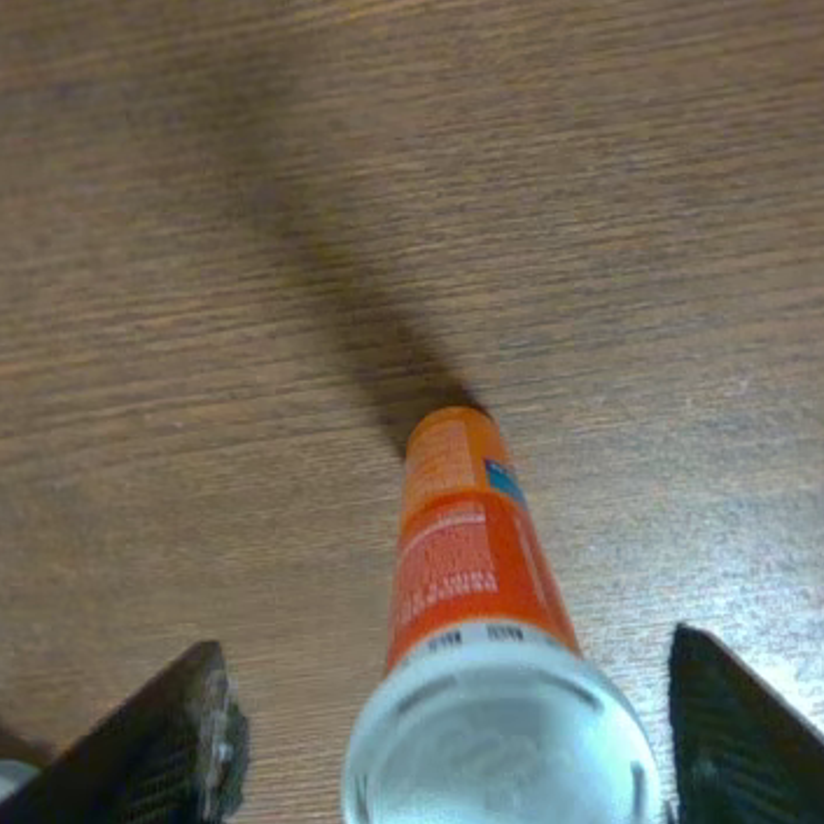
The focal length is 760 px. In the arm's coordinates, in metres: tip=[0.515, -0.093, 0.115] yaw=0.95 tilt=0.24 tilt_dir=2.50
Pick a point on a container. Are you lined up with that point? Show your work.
Container: at (500, 738)
Going straight down, the gripper lands at: (416, 684)
Offset right in the picture: about 0.009 m
Offset up in the picture: about 0.004 m
Picture right, in the arm's axes = (cos(yaw), sin(yaw)) = (cos(0.95), sin(0.95)) = (0.582, 0.813)
Picture up, in the arm's axes = (-sin(yaw), cos(yaw)) = (-0.813, 0.582)
Move = offset right * picture right + offset up * picture up = 0.009 * (0.582, 0.813) + 0.004 * (-0.813, 0.582) = (0.002, 0.010) m
New position = tip + move = (0.515, -0.093) + (0.002, 0.010) = (0.517, -0.083) m
Distance to move = sqrt(0.002^2 + 0.010^2) = 0.010 m
Lined up (within 0.02 m)? 0.010 < 0.02, so yes
